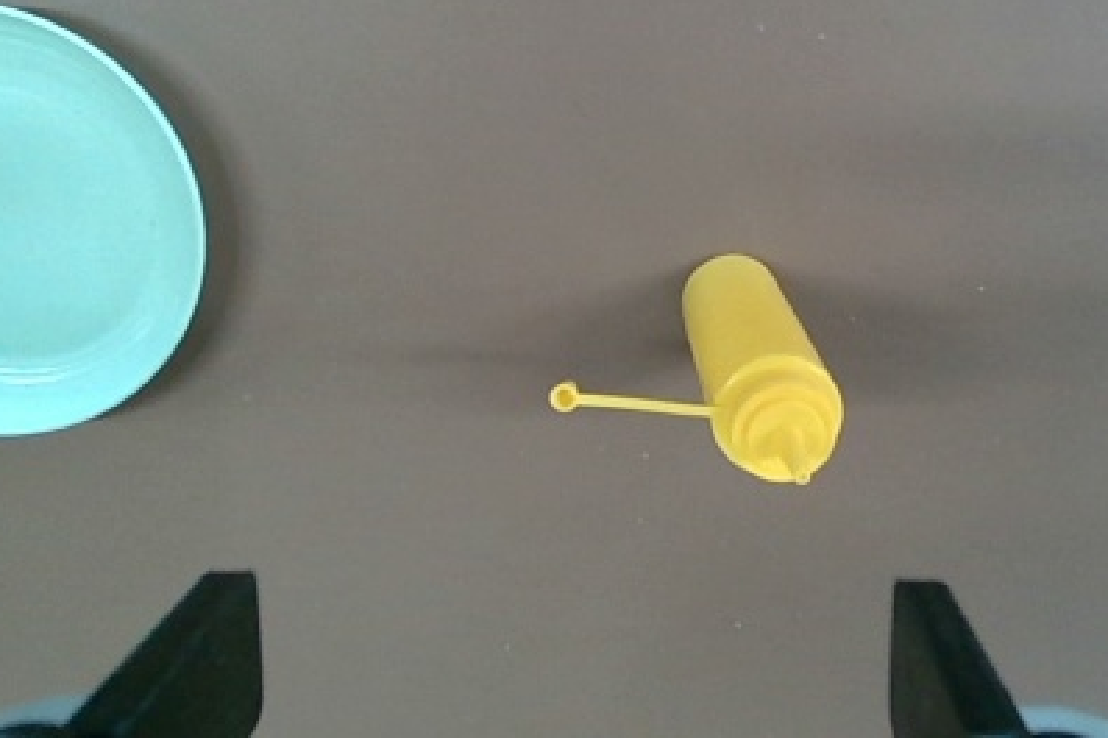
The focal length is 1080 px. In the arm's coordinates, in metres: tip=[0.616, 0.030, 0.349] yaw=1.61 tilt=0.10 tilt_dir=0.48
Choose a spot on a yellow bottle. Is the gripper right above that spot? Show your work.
Yellow bottle: pixel (775, 407)
Spot straight below the gripper: (593, 187)
Gap right in the picture ≈ 0.062 m
Gap up in the picture ≈ -0.052 m
Picture right, in the arm's axes = (cos(yaw), sin(yaw)) = (cos(1.61), sin(1.61)) = (-0.039, 0.999)
Picture up, in the arm's axes = (-sin(yaw), cos(yaw)) = (-0.999, -0.039)
Move = gap right · picture right + gap up · picture up = 0.062 · (-0.039, 0.999) + (-0.052) · (-0.999, -0.039) = (0.050, 0.064) m
New position = tip + move = (0.616, 0.030) + (0.050, 0.064) = (0.666, 0.094) m
Distance to move = √(0.050² + 0.064²) = 0.081 m
Lined up (within 0.02 m)? 0.081 ≥ 0.02, so no
